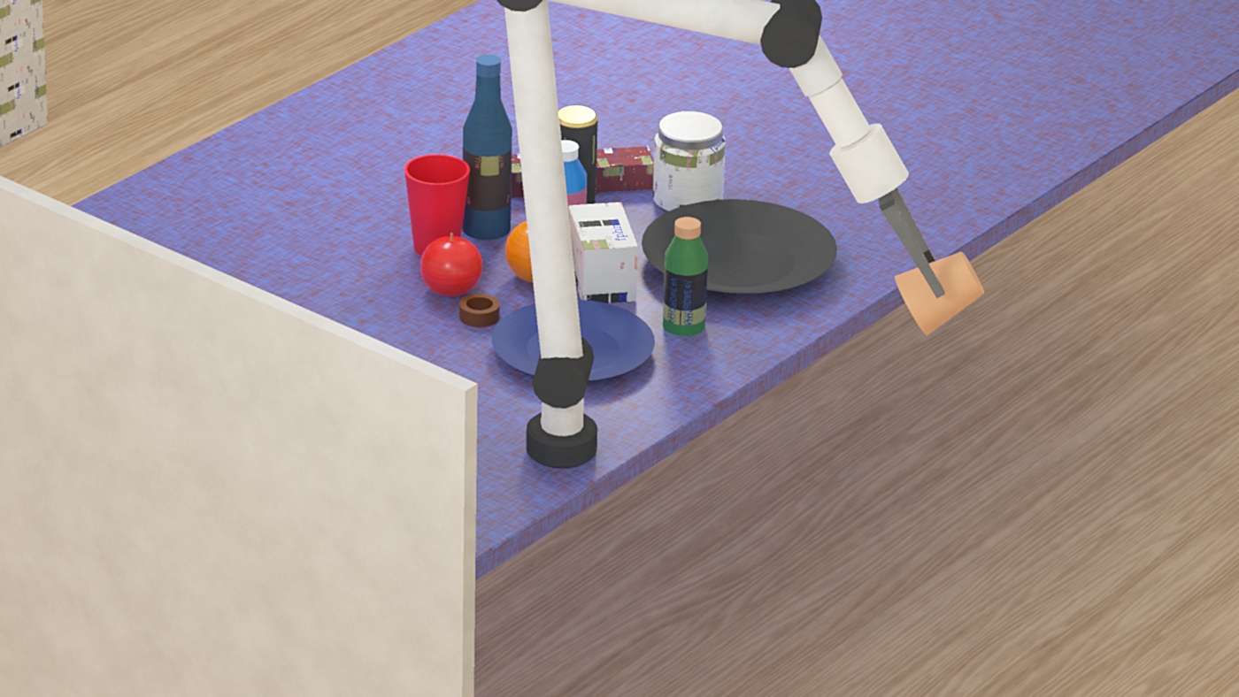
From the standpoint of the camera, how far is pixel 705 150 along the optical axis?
5.298 meters

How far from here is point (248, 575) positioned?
486.0 centimetres

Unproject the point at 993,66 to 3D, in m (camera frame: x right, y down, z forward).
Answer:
(0.497, -0.374, 5.725)

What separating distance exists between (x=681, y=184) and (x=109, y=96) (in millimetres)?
1852

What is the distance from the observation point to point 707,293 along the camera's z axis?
517.4cm

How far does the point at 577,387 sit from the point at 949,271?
17.17 inches

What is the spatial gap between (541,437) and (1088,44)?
1.318 m

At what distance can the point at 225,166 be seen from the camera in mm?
5422

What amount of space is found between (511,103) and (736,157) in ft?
1.051

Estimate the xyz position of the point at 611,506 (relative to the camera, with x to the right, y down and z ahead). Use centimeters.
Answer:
(-1.2, 21.6, 589.5)

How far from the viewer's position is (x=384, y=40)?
712.6cm

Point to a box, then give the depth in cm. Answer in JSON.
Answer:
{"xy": [604, 253], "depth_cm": 511.0}

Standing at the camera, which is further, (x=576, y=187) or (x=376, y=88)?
(x=376, y=88)

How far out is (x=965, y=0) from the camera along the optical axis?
19.357 feet

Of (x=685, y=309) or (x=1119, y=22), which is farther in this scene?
(x=1119, y=22)

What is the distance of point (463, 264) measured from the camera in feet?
16.765

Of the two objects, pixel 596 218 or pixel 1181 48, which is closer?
pixel 596 218

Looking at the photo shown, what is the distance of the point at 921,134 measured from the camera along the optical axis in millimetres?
5548
